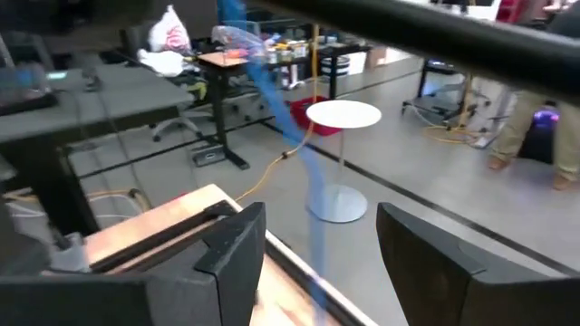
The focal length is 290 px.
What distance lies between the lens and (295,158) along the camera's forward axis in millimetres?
2468

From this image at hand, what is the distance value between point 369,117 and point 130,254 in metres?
1.26

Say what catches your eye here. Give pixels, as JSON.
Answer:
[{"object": "cord", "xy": [313, 230]}]

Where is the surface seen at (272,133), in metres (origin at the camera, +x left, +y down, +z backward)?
(0.231, -0.301, -2.903)

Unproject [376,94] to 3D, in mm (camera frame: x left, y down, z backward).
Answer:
(-1060, -910, -3835)

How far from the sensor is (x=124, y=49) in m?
1.14

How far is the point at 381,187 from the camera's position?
211.0 cm

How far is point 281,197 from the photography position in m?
2.03

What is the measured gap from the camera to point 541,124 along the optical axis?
2.31 meters

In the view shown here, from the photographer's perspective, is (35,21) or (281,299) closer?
(35,21)

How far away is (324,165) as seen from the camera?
2.38 metres

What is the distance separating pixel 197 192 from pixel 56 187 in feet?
1.10

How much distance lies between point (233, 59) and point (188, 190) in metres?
0.99

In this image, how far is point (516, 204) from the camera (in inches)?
76.71

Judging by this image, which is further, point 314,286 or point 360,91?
point 360,91

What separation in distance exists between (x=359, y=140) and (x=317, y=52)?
2.911 feet

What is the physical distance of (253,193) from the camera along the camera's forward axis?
2070 mm

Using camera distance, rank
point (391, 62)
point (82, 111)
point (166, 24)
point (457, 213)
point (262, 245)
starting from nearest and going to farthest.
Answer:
1. point (262, 245)
2. point (82, 111)
3. point (457, 213)
4. point (166, 24)
5. point (391, 62)
